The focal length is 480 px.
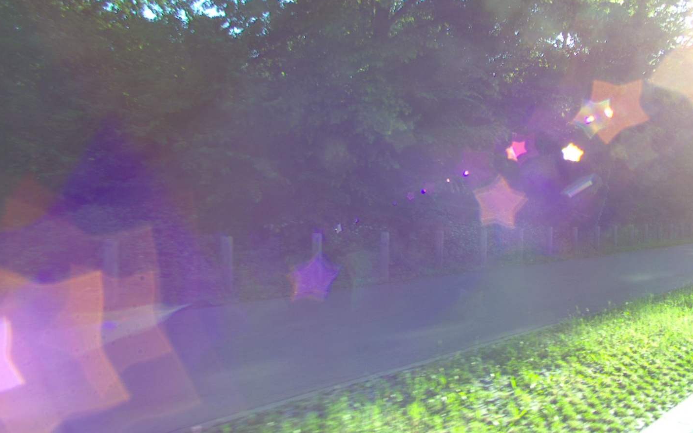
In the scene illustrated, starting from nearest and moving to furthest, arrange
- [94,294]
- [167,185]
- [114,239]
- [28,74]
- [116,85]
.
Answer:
[94,294] < [114,239] < [167,185] < [116,85] < [28,74]

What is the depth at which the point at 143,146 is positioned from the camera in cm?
921

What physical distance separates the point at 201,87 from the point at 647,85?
1501 centimetres

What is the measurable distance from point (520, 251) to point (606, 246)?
18.4 ft

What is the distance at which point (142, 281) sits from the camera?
715cm

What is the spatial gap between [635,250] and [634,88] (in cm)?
523

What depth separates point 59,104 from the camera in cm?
1200

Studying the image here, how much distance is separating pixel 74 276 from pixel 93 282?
303 mm

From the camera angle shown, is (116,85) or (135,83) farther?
(116,85)

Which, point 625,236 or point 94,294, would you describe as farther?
point 625,236

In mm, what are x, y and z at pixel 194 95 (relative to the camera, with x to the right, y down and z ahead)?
(-2692, -2075, 8719)

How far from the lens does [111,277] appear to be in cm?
622

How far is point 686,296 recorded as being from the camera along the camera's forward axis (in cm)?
746

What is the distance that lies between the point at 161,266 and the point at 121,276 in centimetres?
59

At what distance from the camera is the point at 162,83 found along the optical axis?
8.71 m

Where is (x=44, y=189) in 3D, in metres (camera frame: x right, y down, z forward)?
(-5.18, -0.45, 8.63)

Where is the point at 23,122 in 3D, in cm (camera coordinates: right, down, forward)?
(-715, -201, 1111)

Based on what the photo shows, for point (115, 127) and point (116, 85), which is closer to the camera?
point (115, 127)

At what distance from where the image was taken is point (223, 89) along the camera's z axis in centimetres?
832

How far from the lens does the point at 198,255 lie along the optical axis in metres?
8.20

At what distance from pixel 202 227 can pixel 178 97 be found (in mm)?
2360

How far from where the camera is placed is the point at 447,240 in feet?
39.7

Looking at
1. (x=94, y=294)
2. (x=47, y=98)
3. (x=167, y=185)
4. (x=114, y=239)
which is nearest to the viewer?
(x=94, y=294)
